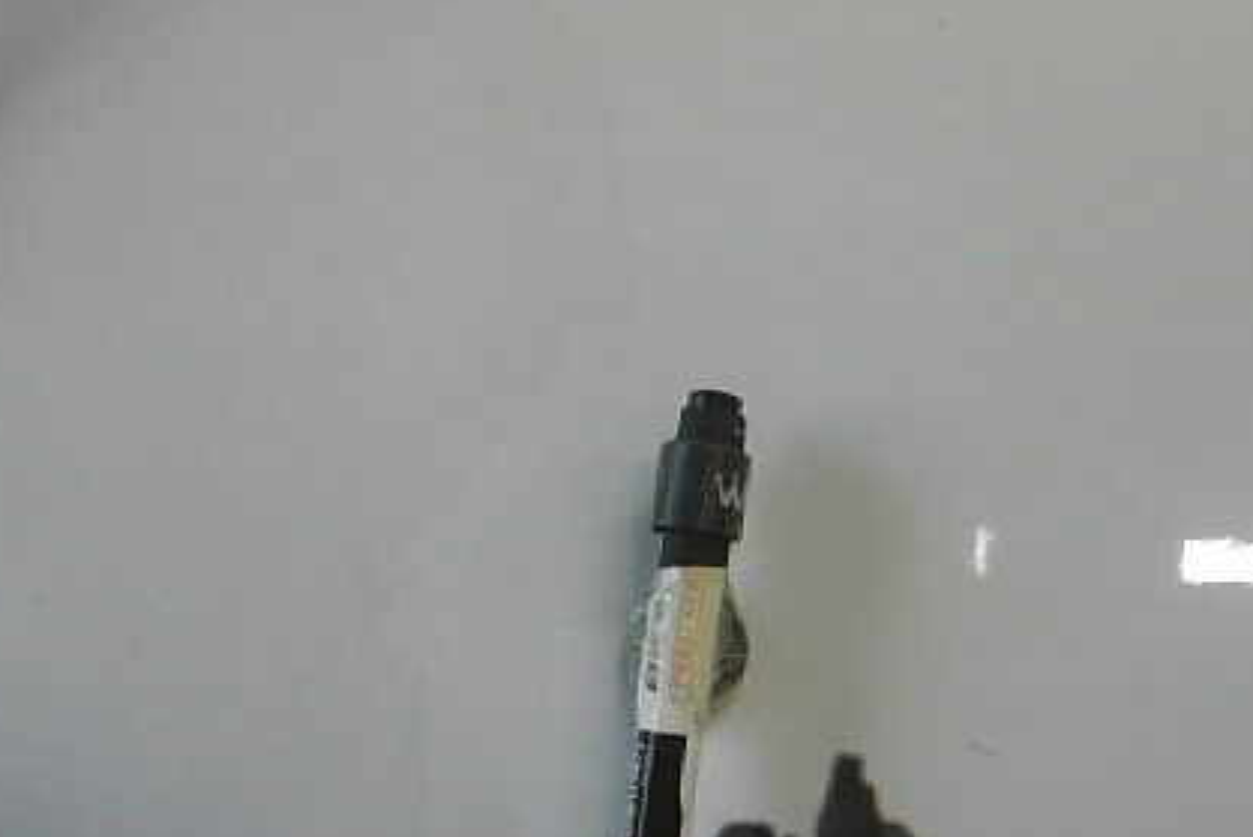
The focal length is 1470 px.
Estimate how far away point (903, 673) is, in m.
0.36
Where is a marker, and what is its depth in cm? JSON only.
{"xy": [702, 466], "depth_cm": 33.0}
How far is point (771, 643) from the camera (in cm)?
36.1
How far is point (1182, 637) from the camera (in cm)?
35.8
